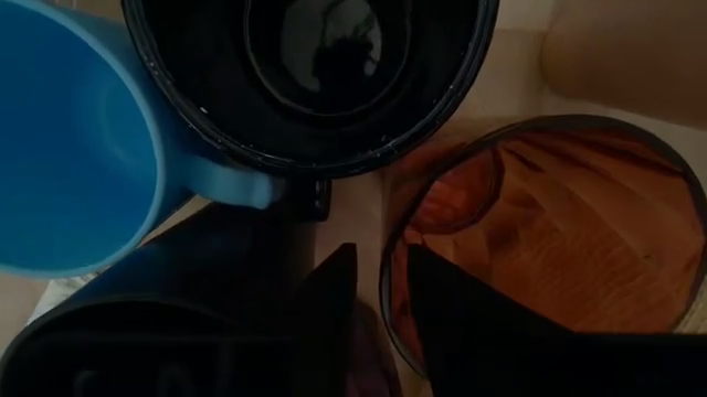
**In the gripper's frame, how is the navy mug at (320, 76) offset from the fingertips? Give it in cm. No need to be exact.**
left 3cm, up 5cm, forward 10cm

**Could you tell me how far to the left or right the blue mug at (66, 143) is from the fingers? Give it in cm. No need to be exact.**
left 14cm

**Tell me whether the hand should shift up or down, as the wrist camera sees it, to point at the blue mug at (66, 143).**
up

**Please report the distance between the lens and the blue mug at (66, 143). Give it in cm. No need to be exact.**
~16cm

